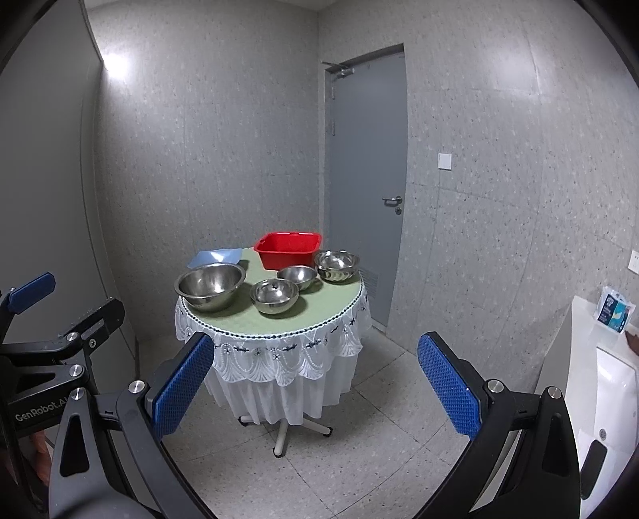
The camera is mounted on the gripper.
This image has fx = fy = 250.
Can you see a large steel bowl? Yes or no? Answer: Yes
Give the pixel coordinates of a medium steel bowl. Answer: 274,294
Find out if the surface at 305,155 is farther than 1 m from the camera
Yes or no? Answer: Yes
Find a grey door. Give the pixel, then the depth in metres. Answer: 366,180, 1.8 m
If I'm looking through this camera, how far away is the round table, in metres? A rough figure will do. Answer in a sentence. Answer: The round table is at a depth of 0.6 m.
Give me the range from the camera to the surface at 287,205. (in metres) A rough figure will do. Answer in a sentence. Answer: The distance between the camera and the surface at 287,205 comes out to 2.0 m.
